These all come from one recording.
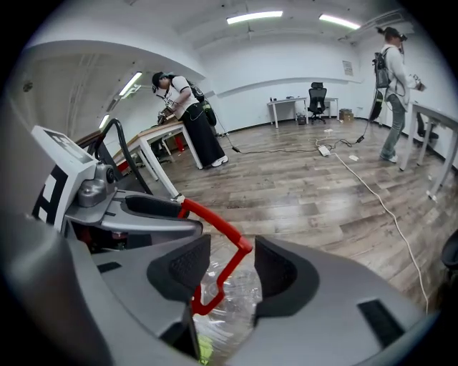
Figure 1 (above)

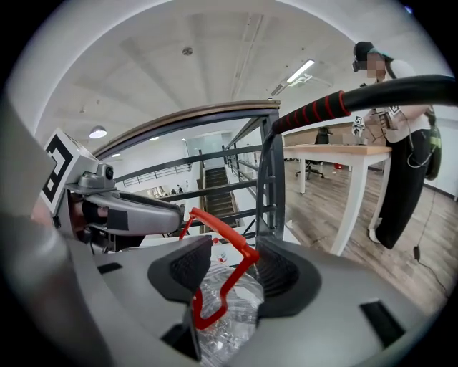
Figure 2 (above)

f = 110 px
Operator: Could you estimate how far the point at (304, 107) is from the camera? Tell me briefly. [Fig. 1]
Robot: 2.80 m, roughly.
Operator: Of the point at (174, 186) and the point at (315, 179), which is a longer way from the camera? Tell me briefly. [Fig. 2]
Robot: The point at (174, 186).
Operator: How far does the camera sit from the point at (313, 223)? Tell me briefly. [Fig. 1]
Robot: 0.52 m, roughly.
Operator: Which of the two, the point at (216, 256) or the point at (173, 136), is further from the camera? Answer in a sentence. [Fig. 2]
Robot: My answer is the point at (173, 136).
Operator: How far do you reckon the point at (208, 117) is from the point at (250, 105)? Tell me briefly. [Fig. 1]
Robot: Roughly 2.70 m in a straight line.
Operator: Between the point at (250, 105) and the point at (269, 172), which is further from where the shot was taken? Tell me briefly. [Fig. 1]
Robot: The point at (250, 105).
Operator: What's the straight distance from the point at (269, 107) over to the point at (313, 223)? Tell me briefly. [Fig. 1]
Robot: Somewhere around 3.92 m.
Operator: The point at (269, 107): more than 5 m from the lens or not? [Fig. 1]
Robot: No
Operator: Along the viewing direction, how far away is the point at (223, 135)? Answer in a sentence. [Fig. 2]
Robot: I'd say 6.45 m.
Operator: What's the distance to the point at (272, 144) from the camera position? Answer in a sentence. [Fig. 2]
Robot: It's about 0.53 m away.
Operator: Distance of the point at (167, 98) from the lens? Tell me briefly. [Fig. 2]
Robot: Close to 3.42 m.
